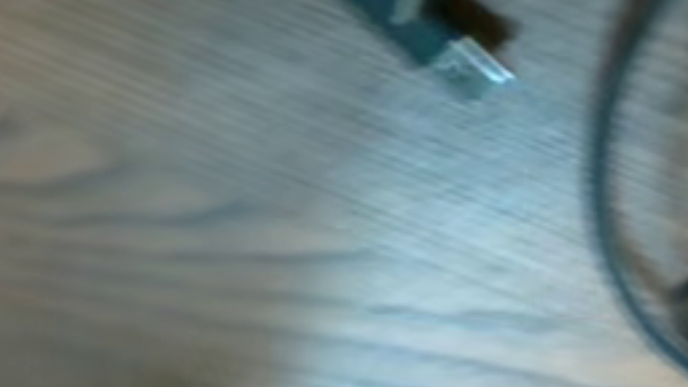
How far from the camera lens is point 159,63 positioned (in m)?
0.193

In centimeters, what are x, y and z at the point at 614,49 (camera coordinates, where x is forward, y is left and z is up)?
(16.9, -5.3, 2.8)

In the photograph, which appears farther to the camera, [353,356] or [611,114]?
[353,356]

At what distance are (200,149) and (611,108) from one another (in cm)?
9.3

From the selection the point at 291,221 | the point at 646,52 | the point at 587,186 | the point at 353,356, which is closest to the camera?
the point at 646,52

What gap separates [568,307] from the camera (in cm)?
21.0

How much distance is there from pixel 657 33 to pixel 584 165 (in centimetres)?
3.3

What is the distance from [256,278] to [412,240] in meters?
0.044

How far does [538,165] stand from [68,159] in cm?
11.3

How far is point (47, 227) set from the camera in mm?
232

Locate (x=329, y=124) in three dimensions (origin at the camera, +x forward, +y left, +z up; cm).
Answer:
(19.4, 0.3, 1.5)

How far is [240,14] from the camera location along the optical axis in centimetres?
18.2

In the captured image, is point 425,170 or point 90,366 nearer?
point 425,170

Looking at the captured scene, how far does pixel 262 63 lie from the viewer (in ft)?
0.616

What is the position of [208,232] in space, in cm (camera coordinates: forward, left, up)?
(22.1, 3.4, -0.9)

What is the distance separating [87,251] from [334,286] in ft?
0.220

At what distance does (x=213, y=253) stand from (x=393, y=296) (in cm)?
4.7

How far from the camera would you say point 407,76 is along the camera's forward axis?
18.2 centimetres

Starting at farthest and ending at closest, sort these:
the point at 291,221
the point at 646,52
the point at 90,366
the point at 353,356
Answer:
1. the point at 90,366
2. the point at 353,356
3. the point at 291,221
4. the point at 646,52

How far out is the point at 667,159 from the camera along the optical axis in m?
0.180

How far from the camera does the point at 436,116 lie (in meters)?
0.186

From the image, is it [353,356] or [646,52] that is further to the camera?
[353,356]

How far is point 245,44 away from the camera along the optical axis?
186mm
